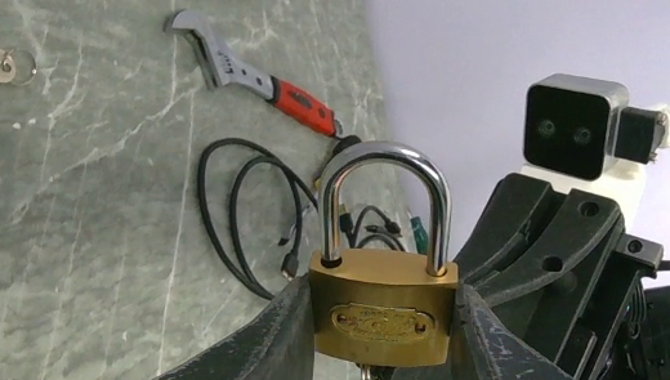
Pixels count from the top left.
farther object (the point at x=592, y=372 | the point at x=54, y=62) - the point at x=54, y=62
the point at x=312, y=227 z distance from camera - 22.9 inches
the point at x=26, y=300 / the point at x=312, y=227 distance - 11.4 inches
viewer distance to the point at x=18, y=16 - 15.2 inches
the point at x=246, y=77 z-depth - 21.6 inches
the point at x=133, y=21 range from camera - 18.4 inches
